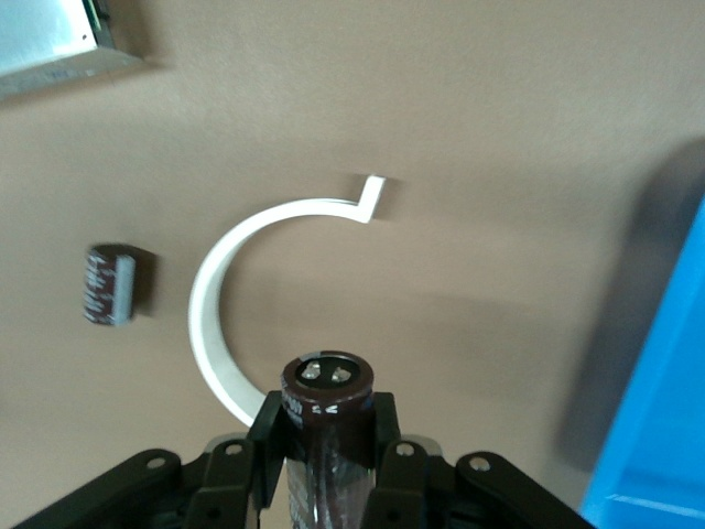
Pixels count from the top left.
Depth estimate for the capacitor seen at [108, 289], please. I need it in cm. Around 25.9 centimetres.
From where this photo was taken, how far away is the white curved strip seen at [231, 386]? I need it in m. 0.281 metres, roughly.
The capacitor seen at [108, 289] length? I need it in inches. It comes to about 2.0 inches.
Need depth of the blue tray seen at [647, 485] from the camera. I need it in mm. I'd estimate 281 millimetres.
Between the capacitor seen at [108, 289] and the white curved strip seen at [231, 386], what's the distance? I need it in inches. Looks like 3.8 inches.
